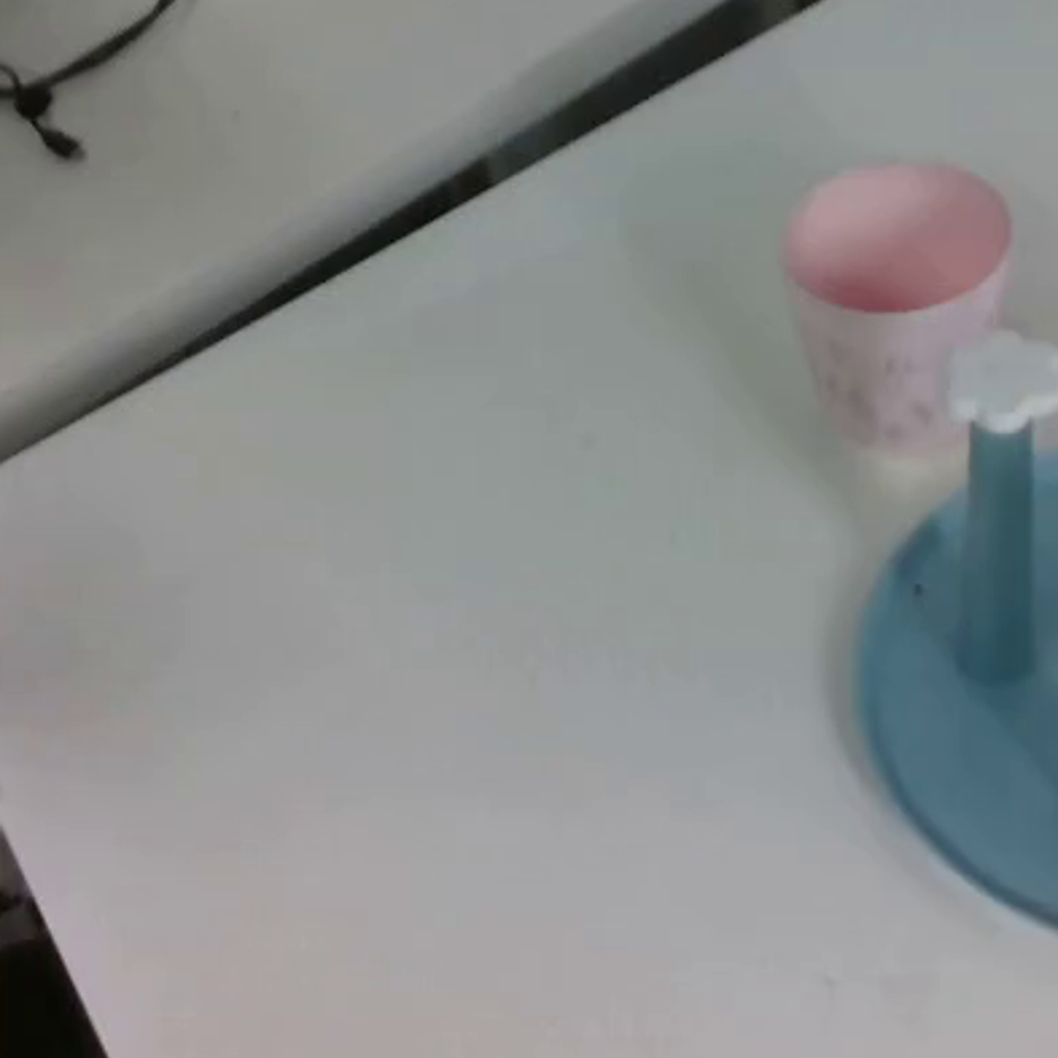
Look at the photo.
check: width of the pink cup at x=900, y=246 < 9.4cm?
Yes
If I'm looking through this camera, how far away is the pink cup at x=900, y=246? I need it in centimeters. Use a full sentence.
In camera coordinates, the pink cup at x=900, y=246 has a depth of 57.9cm.
